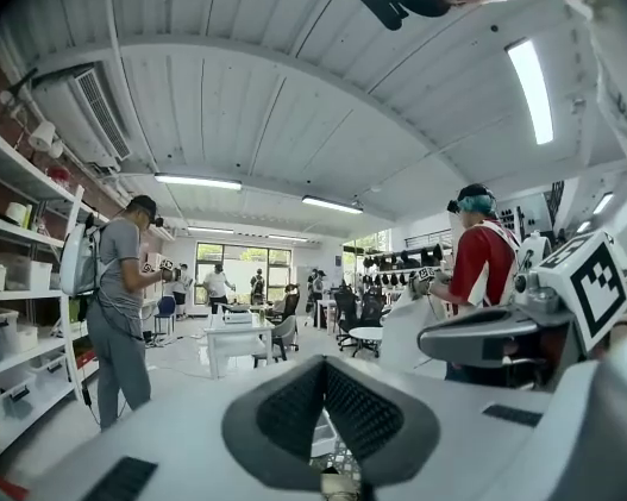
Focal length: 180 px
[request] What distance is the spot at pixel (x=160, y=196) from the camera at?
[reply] 288.8 cm
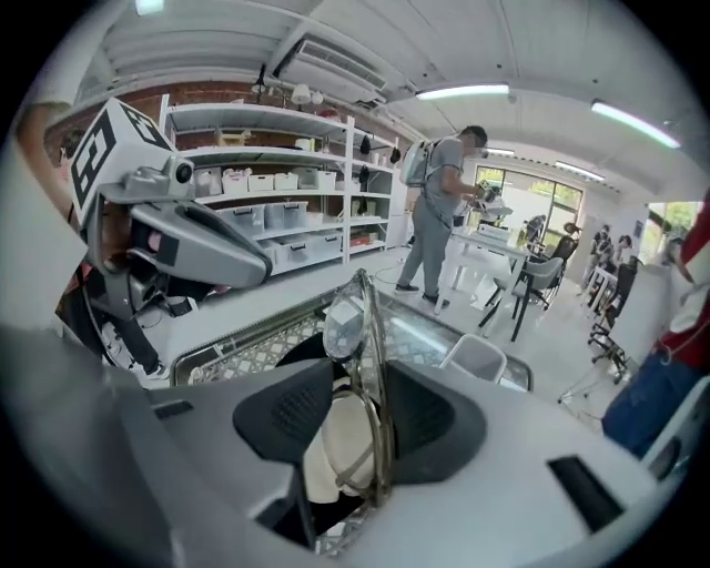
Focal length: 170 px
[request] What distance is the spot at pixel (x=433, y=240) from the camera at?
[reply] 125.4 cm
